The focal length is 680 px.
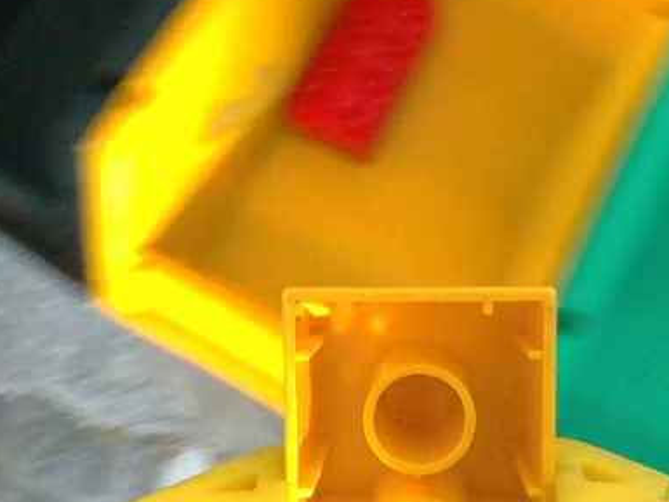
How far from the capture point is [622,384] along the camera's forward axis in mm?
219

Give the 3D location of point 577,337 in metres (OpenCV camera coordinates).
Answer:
(0.056, 0.020, 0.153)

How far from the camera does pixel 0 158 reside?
0.277 metres

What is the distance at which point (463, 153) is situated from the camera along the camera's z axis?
0.244 meters

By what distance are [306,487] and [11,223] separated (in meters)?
0.190

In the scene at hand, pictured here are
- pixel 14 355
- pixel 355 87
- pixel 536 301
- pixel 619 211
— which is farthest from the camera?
pixel 14 355

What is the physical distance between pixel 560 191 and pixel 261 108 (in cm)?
11.0

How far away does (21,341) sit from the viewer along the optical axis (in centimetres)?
26.1

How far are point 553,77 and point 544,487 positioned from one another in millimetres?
203

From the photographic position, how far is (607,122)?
16.6 cm

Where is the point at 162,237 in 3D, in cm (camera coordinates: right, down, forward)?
(-5.4, -0.5, 22.0)

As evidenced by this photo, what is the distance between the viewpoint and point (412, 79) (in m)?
0.249

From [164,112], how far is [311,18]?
0.070 m

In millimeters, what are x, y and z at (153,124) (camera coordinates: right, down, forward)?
(-49, -35, 189)

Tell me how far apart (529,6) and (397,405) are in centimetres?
19.6

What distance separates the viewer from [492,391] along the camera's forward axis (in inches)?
3.45

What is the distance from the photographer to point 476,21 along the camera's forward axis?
25.3 cm

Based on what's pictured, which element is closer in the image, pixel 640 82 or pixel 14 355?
pixel 640 82

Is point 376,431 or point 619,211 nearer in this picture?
point 376,431

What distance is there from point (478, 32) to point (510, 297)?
196 mm

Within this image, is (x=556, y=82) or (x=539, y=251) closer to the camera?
(x=539, y=251)

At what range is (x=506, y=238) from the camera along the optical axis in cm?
23.5

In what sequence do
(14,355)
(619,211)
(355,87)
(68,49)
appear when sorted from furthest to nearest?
1. (68,49)
2. (14,355)
3. (355,87)
4. (619,211)
